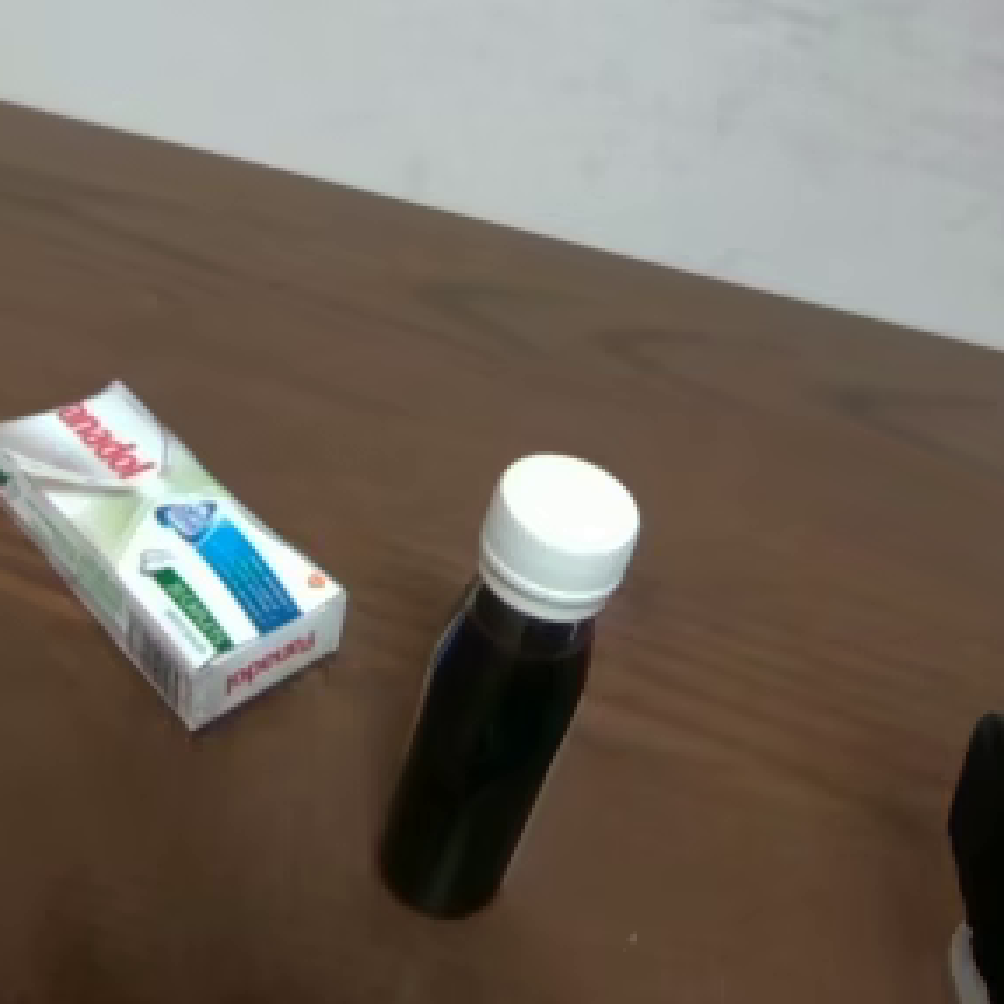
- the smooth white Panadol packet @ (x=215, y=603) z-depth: 0.295 m
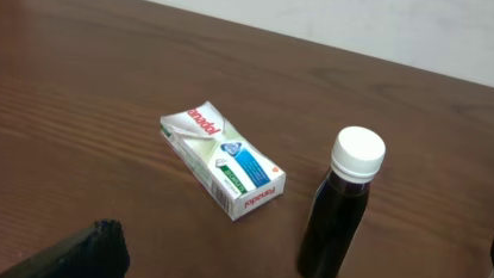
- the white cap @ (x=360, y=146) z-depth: 0.222 m
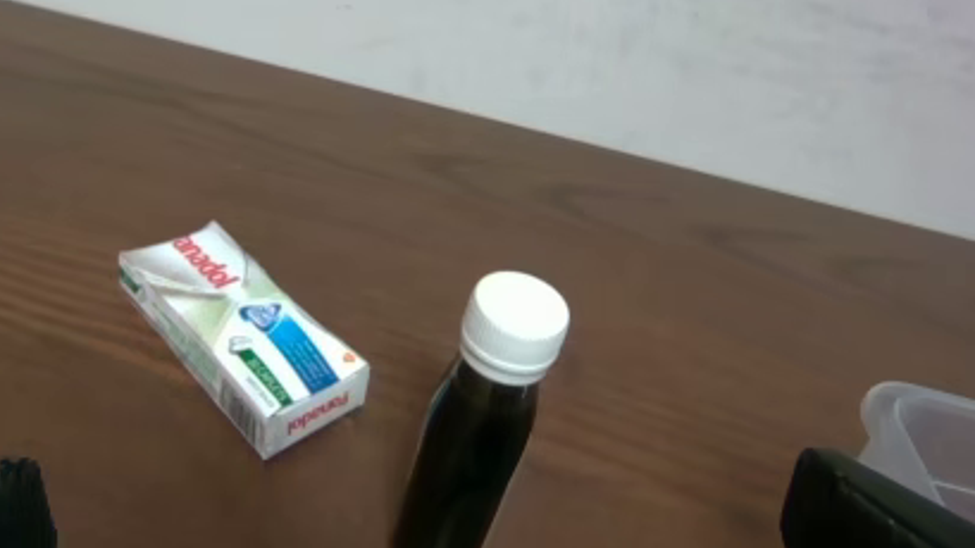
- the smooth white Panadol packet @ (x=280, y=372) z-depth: 0.295 m
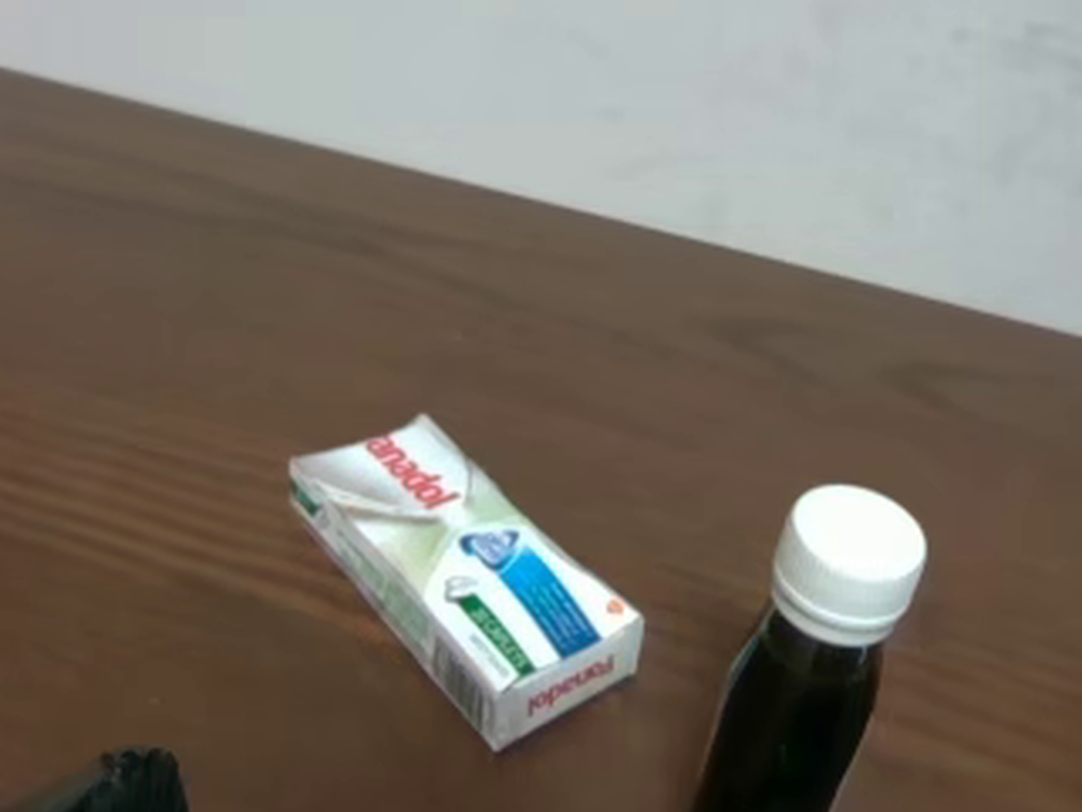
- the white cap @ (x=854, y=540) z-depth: 0.222 m
